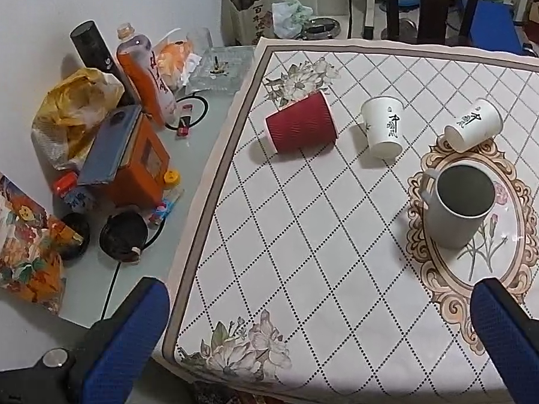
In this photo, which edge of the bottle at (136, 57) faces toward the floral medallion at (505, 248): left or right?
right

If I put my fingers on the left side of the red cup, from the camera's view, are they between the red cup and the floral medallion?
no

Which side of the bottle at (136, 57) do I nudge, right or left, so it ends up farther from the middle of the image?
right

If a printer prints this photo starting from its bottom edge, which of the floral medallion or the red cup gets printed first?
the floral medallion

